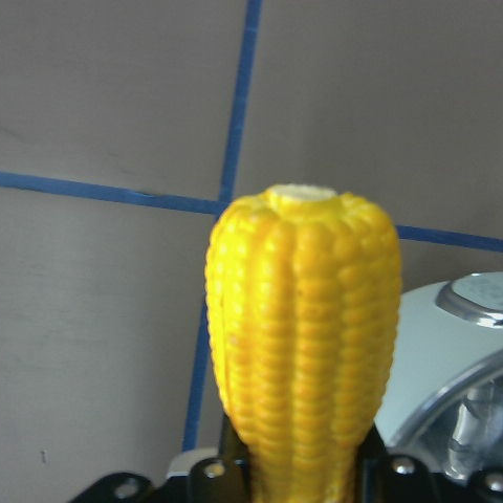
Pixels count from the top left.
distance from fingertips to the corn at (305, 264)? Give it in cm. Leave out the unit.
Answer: 7.9
